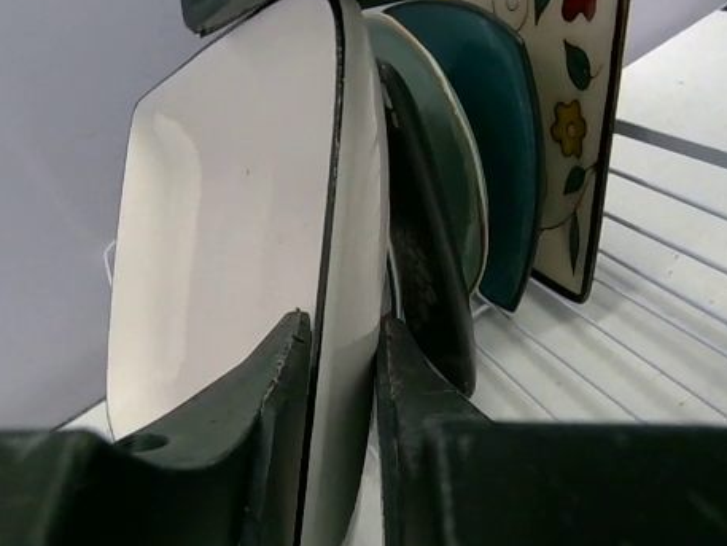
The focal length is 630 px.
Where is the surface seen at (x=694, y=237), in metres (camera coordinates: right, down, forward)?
(0.224, -0.024, 0.419)

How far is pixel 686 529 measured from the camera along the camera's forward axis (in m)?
0.031

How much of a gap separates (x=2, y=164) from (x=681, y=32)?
0.640 m

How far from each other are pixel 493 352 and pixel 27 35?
0.360 metres

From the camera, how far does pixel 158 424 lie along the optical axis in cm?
8.4

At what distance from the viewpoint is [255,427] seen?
0.084m

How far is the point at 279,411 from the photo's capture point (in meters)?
0.098

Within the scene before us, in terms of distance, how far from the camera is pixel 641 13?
2.055 ft

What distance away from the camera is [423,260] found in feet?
1.024

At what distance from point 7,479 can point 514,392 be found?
1.183 ft

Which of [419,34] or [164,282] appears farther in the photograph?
[419,34]

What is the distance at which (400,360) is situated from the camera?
11.2cm

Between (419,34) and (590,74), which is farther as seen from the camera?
(419,34)

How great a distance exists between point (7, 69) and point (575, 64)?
0.352m

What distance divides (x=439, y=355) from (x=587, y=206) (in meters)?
0.123

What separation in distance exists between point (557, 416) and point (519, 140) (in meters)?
0.155

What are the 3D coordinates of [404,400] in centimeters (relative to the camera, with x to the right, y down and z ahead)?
(0.6, 1.9, 9.2)

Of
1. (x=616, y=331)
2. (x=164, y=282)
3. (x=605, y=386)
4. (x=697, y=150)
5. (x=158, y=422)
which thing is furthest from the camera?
(x=616, y=331)

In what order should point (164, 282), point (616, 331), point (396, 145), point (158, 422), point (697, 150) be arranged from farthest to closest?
1. point (616, 331)
2. point (697, 150)
3. point (396, 145)
4. point (164, 282)
5. point (158, 422)

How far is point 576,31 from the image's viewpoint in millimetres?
341

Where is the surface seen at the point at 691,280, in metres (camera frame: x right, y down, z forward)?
(0.208, 0.005, 0.393)

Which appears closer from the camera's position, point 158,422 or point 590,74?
point 158,422

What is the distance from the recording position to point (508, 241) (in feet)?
1.222
